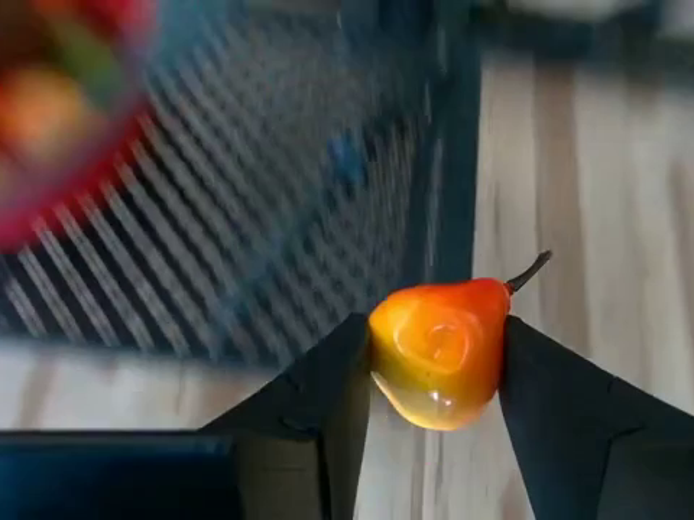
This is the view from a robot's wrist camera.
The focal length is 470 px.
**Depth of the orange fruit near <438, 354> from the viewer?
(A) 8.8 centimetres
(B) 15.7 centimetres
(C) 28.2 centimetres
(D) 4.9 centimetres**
A

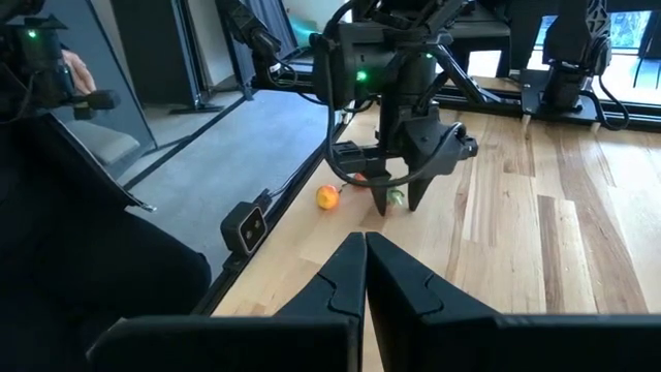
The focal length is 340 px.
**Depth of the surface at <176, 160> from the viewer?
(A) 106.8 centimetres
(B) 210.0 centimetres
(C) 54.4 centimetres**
B

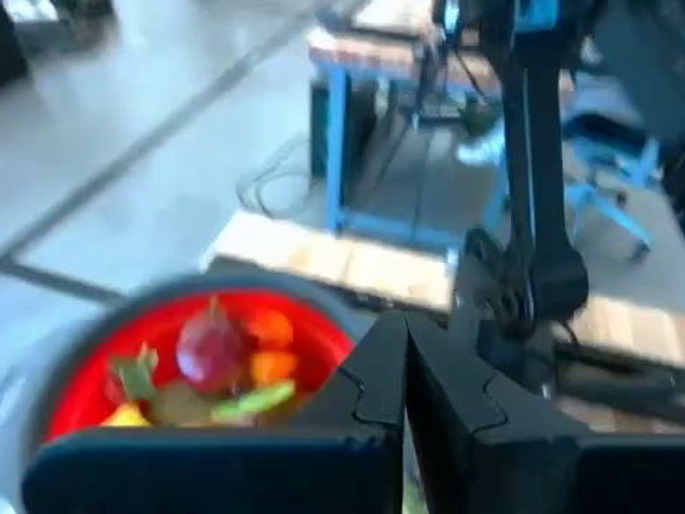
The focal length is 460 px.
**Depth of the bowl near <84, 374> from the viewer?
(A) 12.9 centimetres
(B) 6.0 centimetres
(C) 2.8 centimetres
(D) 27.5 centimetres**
D

